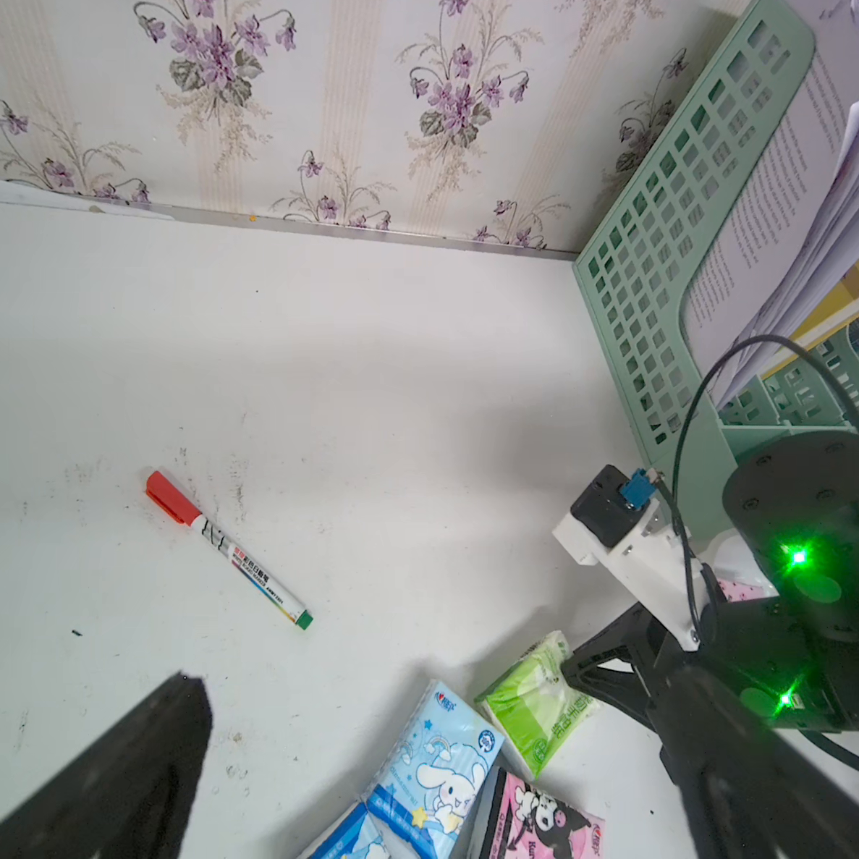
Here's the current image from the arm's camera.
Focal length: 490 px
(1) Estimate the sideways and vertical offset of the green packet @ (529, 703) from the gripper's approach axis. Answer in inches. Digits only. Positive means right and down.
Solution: (+2.3, +8.4)
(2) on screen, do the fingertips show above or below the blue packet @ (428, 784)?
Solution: Above.
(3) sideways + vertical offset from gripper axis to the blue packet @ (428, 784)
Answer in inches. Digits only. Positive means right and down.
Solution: (-0.3, +8.4)
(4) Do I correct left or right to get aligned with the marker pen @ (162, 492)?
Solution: left
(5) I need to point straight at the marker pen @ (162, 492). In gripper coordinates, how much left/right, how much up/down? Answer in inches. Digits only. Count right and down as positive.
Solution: (-7.3, +4.0)
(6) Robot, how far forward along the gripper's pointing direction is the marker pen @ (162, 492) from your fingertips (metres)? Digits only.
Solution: 0.209
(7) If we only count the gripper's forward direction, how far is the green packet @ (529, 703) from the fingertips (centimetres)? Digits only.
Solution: 14.5
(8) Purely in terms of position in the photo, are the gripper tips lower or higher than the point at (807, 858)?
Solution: Higher.
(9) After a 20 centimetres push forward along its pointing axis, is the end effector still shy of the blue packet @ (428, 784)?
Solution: No.
